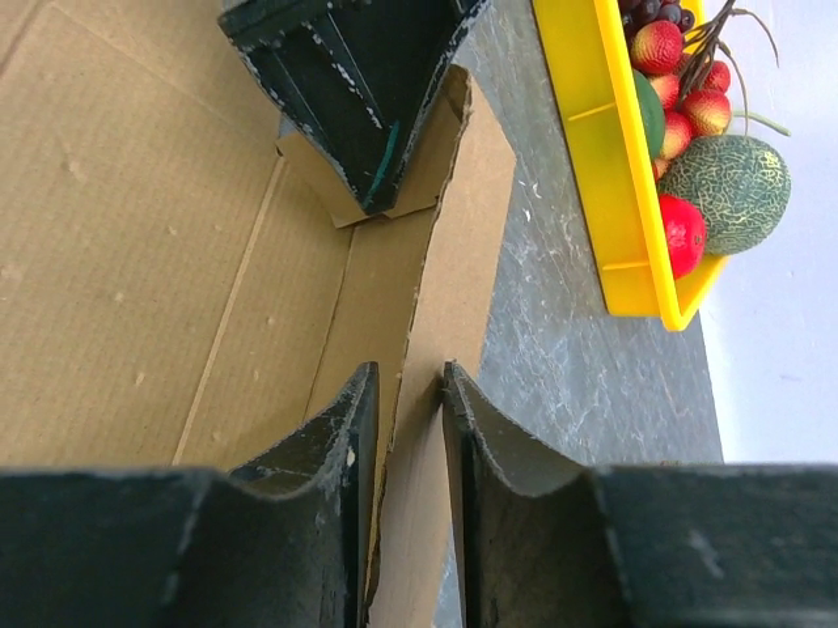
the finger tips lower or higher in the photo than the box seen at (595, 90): lower
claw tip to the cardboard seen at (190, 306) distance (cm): 9.6
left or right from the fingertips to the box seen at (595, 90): right
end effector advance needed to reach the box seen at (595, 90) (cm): 28.3
